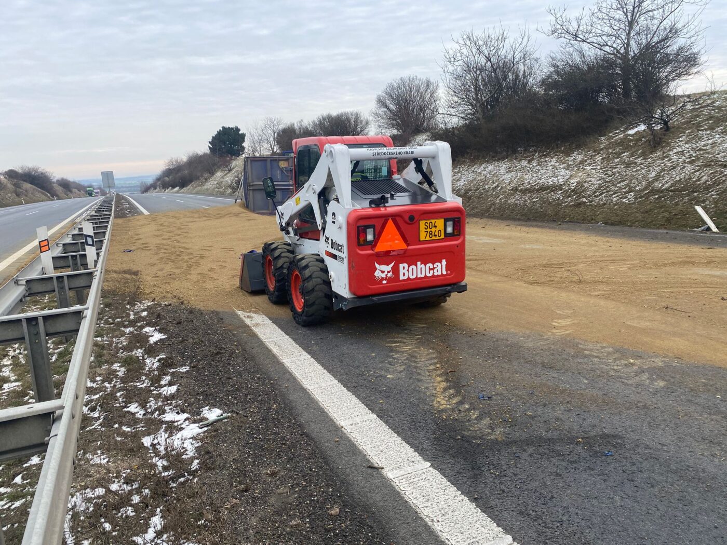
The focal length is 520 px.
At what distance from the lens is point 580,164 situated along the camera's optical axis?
20.8 m

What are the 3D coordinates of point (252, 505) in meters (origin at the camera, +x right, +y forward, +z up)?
(-0.68, 3.18, -1.42)

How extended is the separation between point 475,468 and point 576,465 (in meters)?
0.68

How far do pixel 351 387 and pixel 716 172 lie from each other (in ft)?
50.0

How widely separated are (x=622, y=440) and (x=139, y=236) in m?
17.1

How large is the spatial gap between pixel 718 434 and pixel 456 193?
73.2 ft

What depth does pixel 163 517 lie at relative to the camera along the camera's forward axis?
3.06 m

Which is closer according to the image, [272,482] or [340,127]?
[272,482]

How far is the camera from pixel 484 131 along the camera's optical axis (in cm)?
2739

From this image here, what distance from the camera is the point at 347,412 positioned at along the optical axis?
14.4ft

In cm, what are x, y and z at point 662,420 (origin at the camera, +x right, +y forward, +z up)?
(233, 404, -115)

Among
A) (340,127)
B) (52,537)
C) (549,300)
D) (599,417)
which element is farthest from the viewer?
(340,127)

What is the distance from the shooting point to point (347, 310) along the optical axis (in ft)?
24.5

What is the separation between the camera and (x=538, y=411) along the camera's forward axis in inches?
168

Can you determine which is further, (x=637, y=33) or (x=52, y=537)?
(x=637, y=33)

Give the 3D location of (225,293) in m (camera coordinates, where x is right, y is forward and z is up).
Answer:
(-2.44, 9.20, -0.36)

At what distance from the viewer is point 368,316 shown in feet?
24.0

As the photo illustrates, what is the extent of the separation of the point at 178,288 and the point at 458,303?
16.8 ft

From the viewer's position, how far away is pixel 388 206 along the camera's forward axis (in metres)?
6.46

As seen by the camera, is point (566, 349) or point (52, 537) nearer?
point (52, 537)

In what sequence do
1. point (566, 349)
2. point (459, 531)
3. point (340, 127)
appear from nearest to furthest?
point (459, 531), point (566, 349), point (340, 127)

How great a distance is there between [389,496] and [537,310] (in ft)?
15.1

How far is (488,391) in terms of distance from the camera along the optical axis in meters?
4.68
